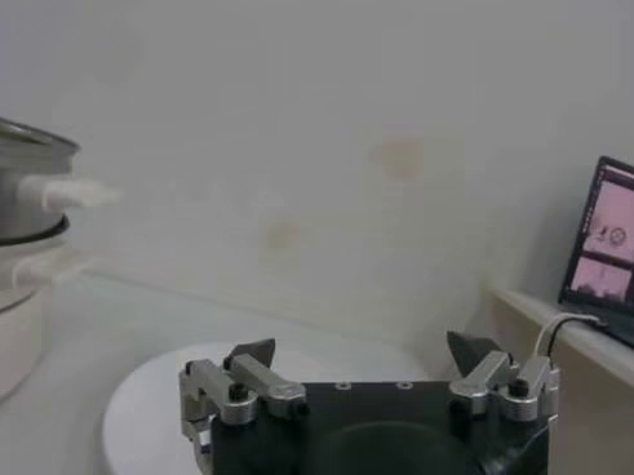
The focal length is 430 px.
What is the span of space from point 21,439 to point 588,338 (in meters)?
0.602

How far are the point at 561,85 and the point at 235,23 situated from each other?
1.806ft

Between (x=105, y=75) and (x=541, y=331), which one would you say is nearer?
(x=541, y=331)

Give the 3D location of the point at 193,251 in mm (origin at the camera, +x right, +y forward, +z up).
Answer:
(-202, 711, -22)

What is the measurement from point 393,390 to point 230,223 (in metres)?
0.577

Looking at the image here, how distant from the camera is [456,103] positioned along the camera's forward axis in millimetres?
701

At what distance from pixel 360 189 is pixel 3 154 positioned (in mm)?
506

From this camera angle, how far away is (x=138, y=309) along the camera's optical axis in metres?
0.620

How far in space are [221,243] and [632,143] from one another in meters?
0.750

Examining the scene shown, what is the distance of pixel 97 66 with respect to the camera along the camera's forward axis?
0.678 metres

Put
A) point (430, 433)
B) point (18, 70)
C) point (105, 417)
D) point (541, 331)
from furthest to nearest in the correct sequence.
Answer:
point (18, 70) → point (541, 331) → point (105, 417) → point (430, 433)

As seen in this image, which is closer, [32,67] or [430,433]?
[430,433]

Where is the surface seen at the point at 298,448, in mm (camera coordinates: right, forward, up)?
(-6, 132, -66)

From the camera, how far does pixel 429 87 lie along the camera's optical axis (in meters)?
0.694

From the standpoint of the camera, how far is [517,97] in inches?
27.78

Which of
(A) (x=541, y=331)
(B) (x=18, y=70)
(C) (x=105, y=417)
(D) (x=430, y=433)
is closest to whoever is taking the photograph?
(D) (x=430, y=433)

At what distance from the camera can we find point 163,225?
27.65 inches

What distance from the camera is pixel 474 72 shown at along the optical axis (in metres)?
0.695

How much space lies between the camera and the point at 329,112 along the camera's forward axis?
0.691 metres

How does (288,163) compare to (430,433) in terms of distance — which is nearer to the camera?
(430,433)

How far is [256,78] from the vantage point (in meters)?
0.678

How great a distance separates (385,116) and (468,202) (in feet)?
0.677

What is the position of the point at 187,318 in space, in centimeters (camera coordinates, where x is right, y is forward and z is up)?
(-18.8, 63.2, -11.8)
